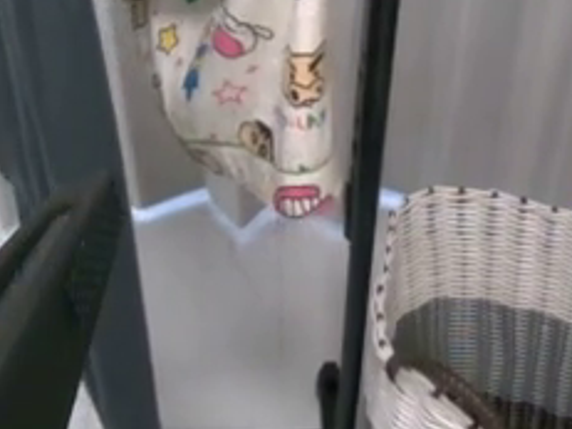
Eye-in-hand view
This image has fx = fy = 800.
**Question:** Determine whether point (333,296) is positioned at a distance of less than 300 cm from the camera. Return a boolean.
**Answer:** True

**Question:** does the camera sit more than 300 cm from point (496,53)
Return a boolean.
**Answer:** False

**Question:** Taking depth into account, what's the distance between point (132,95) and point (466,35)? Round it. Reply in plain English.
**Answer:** Just about 57 cm.

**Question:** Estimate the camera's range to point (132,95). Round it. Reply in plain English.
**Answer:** Roughly 135 cm from the viewpoint.

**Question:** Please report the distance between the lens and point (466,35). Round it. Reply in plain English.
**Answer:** 132 cm.

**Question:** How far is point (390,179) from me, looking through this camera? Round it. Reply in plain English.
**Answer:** I'd estimate 153 cm.

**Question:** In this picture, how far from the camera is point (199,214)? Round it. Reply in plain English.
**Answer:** Approximately 149 cm.

